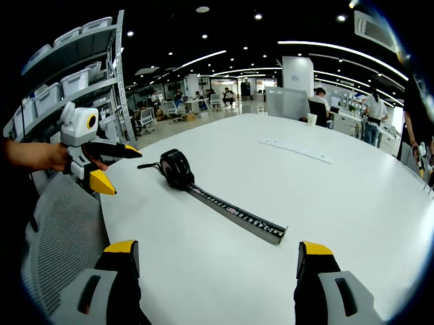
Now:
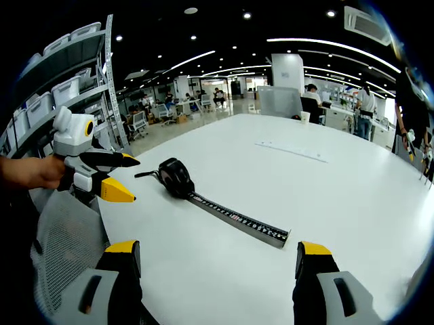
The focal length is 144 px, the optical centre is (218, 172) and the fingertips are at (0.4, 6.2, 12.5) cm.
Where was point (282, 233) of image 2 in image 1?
[279, 229]
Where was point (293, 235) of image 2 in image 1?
[290, 232]
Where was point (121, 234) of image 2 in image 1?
[118, 222]
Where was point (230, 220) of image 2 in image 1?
[227, 213]
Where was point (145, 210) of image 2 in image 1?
[144, 201]
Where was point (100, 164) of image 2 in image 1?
[103, 154]
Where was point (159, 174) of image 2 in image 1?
[161, 165]
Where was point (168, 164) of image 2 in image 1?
[169, 155]
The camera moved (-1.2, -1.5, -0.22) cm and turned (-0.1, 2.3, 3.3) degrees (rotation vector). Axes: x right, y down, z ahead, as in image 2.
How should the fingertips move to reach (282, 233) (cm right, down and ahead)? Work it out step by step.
In image 1: (279, 229)
Lens distortion: too large to triangulate
Estimated depth: about 20.2 cm
Right of the camera: about 10.3 cm
Down from the camera: about 9.8 cm
From the fingertips = (right, down, depth) - fingertips = (10.3, 9.8, 20.2) - (0.4, 6.2, 12.5) = (9.9, 3.6, 7.7) cm
Would the fingertips close on that exact spot? no
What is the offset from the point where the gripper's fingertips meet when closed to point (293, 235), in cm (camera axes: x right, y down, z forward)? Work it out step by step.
In image 1: (290, 232)
Lens distortion: too large to triangulate
Estimated depth: about 20.8 cm
Right of the camera: about 12.9 cm
Down from the camera: about 10.8 cm
From the fingertips = (right, down, depth) - fingertips = (12.9, 10.8, 20.8) - (0.4, 6.2, 12.5) = (12.5, 4.6, 8.3) cm
Would the fingertips close on that exact spot? no
